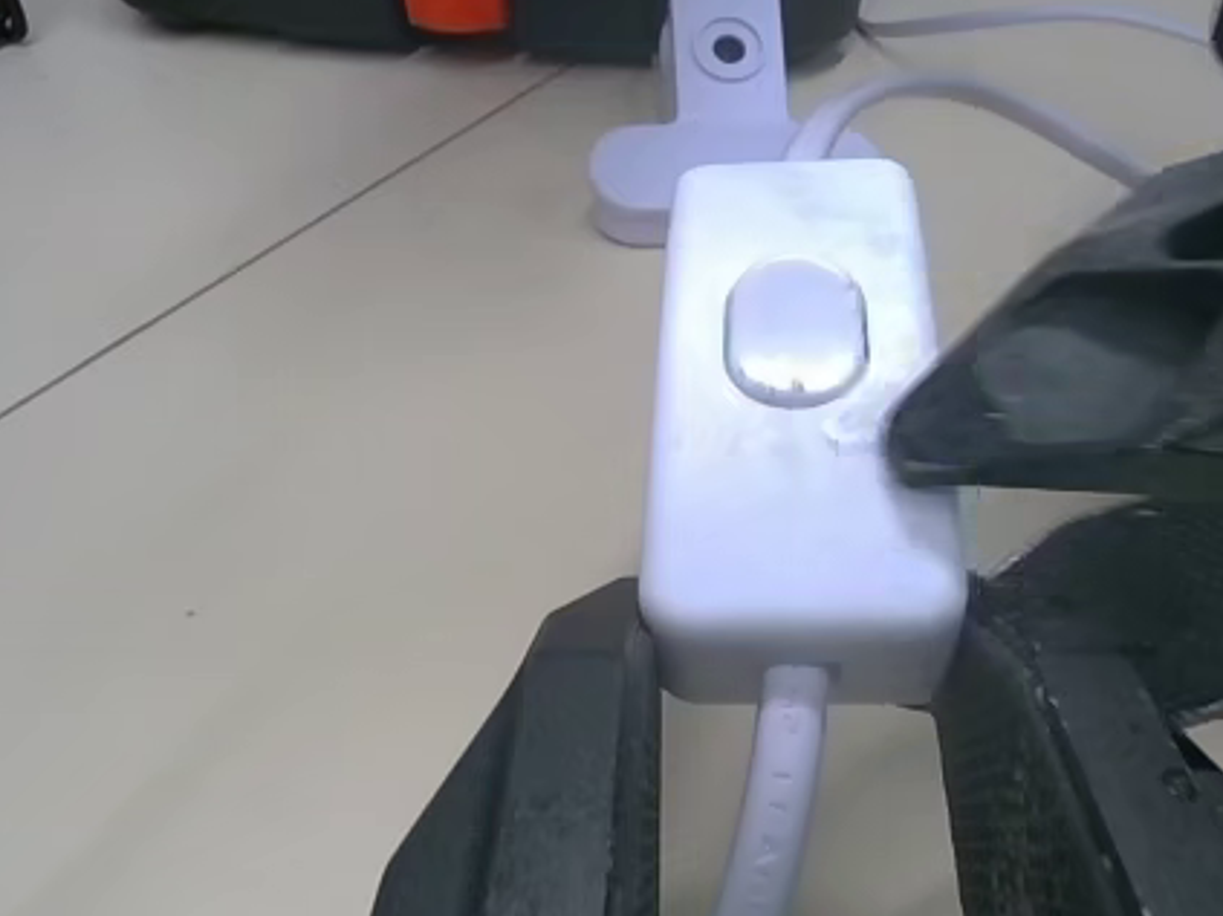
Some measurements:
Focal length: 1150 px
The small white switch at <793, 313> width?
It measures about 0.012 m.

